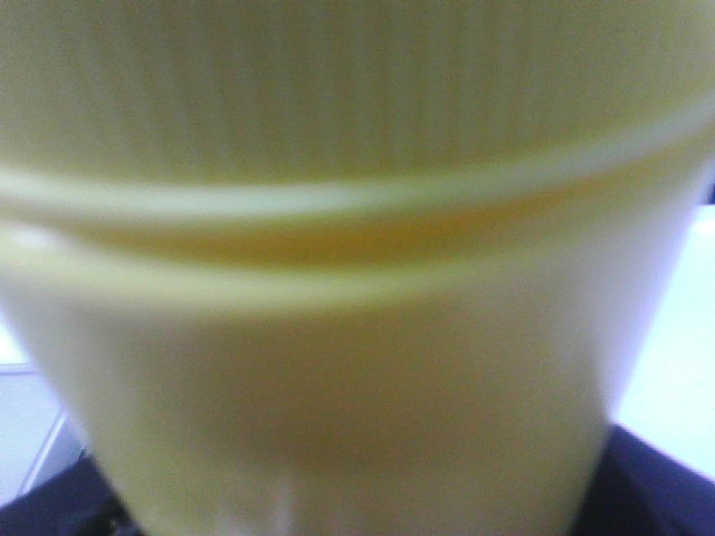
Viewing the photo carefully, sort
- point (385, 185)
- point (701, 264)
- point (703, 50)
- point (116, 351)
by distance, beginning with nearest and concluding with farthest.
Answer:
point (116, 351) < point (385, 185) < point (703, 50) < point (701, 264)

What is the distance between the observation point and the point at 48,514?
61 mm

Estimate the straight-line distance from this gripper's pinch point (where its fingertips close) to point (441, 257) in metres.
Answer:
0.038

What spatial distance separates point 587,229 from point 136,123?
0.151 metres

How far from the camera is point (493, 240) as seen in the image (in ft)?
0.481

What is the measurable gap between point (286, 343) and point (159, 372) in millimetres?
19

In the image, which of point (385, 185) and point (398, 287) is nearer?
point (398, 287)

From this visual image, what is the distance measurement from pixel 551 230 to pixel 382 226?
0.068 metres

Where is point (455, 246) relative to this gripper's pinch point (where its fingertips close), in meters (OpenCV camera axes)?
(0.022, -0.034, 0.022)

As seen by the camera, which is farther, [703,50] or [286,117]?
[703,50]

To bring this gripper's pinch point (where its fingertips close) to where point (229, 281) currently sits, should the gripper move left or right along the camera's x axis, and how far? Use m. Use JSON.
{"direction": "left", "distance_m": 0.027}

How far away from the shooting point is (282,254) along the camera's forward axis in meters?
0.123

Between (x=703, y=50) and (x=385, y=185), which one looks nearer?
(x=385, y=185)

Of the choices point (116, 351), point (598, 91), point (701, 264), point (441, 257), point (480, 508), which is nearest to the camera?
point (480, 508)

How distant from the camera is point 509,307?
120 millimetres

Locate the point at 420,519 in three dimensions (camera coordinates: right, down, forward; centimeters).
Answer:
(0.9, 3.4, 7.2)

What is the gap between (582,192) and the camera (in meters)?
0.200

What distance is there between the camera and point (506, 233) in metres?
0.155

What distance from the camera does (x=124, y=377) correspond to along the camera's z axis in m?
0.084

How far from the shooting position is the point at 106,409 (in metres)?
0.077

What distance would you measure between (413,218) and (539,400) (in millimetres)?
72

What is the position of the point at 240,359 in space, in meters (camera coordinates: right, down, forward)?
(-0.017, 0.016, 0.083)

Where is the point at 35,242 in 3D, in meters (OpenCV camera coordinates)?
(-0.075, -0.003, 0.130)

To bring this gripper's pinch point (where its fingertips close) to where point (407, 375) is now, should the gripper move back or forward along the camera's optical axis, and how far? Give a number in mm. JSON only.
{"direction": "back", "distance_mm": 37}

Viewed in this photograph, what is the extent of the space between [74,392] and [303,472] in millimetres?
40

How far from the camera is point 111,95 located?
0.152m

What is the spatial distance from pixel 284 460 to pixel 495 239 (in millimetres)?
90
